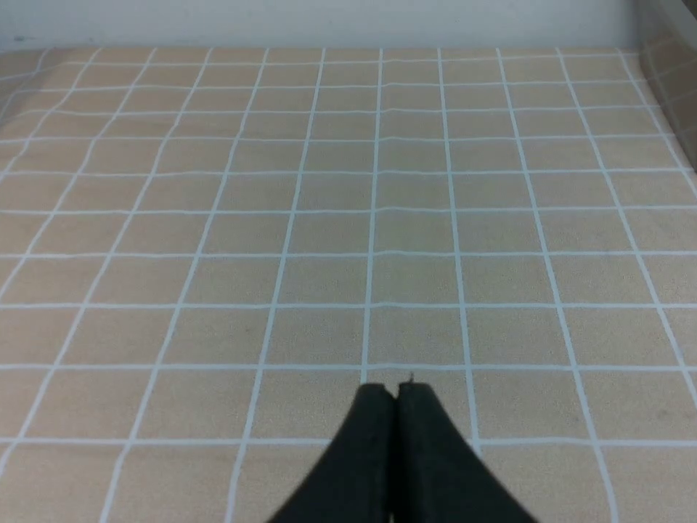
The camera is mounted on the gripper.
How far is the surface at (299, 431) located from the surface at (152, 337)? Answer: 9.2 cm
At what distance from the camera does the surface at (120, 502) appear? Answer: 25.5 cm
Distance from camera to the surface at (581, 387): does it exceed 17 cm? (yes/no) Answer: Yes
